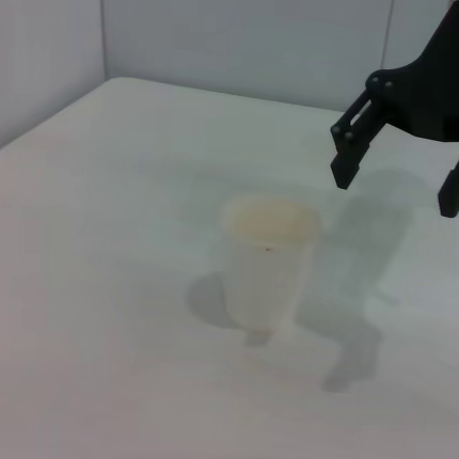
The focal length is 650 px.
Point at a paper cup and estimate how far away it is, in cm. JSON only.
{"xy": [266, 263], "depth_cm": 42.7}
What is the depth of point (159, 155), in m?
0.71
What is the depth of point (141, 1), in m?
0.86
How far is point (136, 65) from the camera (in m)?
0.91
